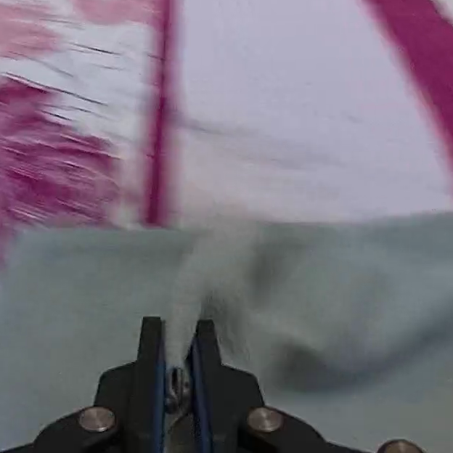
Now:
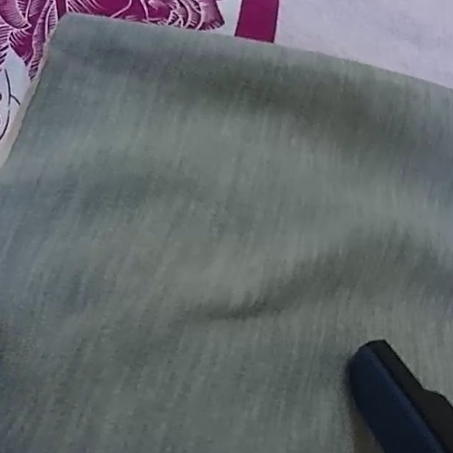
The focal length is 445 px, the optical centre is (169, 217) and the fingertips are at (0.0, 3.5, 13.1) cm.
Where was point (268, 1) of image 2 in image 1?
[162, 162]
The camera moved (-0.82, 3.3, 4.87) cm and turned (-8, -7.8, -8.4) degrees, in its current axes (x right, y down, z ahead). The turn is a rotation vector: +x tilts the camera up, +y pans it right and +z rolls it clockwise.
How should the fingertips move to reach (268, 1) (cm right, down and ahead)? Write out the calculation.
In image 1: (162, 162)
Lens distortion: too large to triangulate
Depth ≈ 16.1 cm
Right of the camera ≈ 4.0 cm
Down from the camera ≈ -8.7 cm
From the fingertips = (right, down, depth) - fingertips = (4.0, -8.7, 16.1) - (0.0, 3.5, 13.1) = (4.0, -12.2, 3.0) cm
Between the fingers? no
